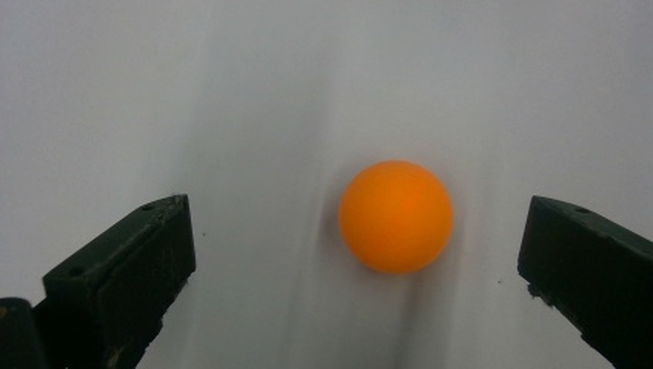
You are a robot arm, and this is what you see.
(1) Which is nearest the camera out of point x=185, y=323 and point x=359, y=223?
Solution: point x=359, y=223
(2) what is distance of point x=521, y=48 to the camera
Solution: 14.7 cm
(3) How far does point x=185, y=323 sit from point x=567, y=154?
Solution: 17.8 cm
(4) What's the distance from my viewpoint to point x=66, y=46?
Solution: 18.7 cm
(5) Give me the depth of point x=567, y=154.
Solution: 13.6 cm
(6) What's the depth to point x=421, y=89?
Solution: 15.1 cm
(7) distance from camera to point x=264, y=214?
Solution: 15.1 cm
(8) How much distance lies between point x=521, y=48 and point x=421, y=89, point to point?
Solution: 4.7 cm
